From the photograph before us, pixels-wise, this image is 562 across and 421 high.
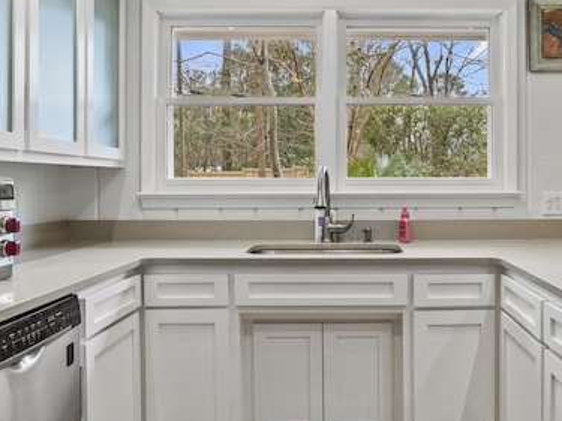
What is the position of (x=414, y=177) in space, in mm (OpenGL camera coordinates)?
(657, 162, -2790)

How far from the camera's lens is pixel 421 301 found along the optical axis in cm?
218

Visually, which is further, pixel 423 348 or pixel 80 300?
pixel 423 348

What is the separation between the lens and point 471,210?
2675mm

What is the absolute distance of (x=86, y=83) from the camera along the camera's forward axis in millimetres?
2385

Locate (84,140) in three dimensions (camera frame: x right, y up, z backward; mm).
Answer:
(-759, 280, -2389)

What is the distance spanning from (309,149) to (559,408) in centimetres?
169

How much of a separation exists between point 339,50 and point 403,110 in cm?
43

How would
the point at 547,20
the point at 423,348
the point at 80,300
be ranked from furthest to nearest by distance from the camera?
the point at 547,20 → the point at 423,348 → the point at 80,300

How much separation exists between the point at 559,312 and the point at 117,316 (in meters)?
1.43

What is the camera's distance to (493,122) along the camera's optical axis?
2.72 metres

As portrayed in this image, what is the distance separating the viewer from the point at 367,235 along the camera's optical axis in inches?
104

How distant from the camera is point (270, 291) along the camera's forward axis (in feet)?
7.40

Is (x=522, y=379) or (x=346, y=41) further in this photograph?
(x=346, y=41)

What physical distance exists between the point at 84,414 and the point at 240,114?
1.56 metres

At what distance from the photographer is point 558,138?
261 centimetres

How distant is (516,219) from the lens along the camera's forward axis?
263cm

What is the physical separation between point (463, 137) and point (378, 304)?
1.06 meters

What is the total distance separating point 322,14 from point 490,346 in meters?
1.68

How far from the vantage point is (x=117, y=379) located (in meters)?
2.09

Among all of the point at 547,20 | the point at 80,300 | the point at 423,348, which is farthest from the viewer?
the point at 547,20

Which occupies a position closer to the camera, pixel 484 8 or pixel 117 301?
pixel 117 301

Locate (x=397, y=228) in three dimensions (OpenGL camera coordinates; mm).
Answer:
(554, -85, -2696)
